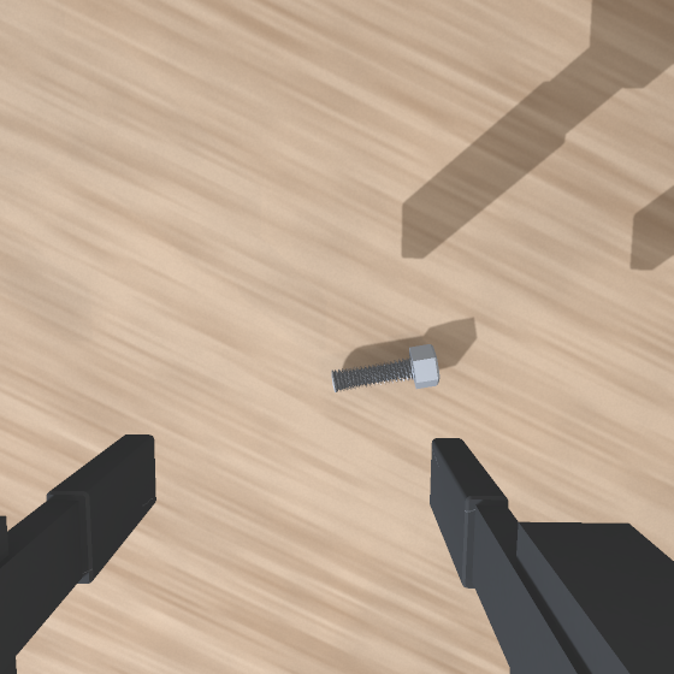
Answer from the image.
Q: the depth at the bolt @ column 413, row 368?
A) 34cm B) 17cm C) 8cm
A: B) 17cm
Q: Range to pixel column 358, row 101?
A) 17cm B) 9cm
A: A) 17cm
Q: Say the depth of pixel column 673, row 442.
A) 18cm B) 36cm C) 51cm D) 25cm
A: A) 18cm
